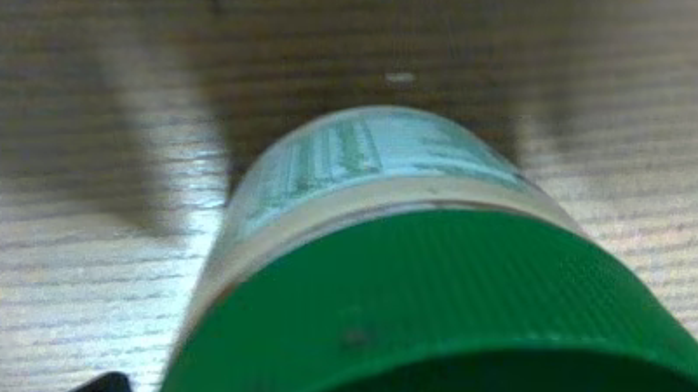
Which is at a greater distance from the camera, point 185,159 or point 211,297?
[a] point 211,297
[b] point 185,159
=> b
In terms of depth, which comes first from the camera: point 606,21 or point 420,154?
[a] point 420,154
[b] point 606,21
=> a
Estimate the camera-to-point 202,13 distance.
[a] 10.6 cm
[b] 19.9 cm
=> a
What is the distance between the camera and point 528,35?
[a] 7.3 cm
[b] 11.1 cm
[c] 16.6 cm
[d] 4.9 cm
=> b
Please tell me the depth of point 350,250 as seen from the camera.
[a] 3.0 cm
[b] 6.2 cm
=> b
